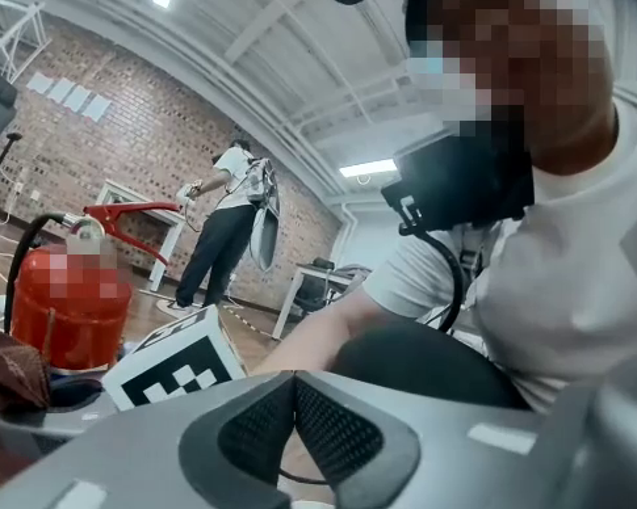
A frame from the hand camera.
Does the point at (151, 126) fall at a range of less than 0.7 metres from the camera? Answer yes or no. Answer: no
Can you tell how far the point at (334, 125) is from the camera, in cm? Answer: 237.6 centimetres
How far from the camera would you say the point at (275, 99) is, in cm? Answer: 216.2 centimetres
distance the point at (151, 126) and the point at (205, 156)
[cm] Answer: 64.4 centimetres
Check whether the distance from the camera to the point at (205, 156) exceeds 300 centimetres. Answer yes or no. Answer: no
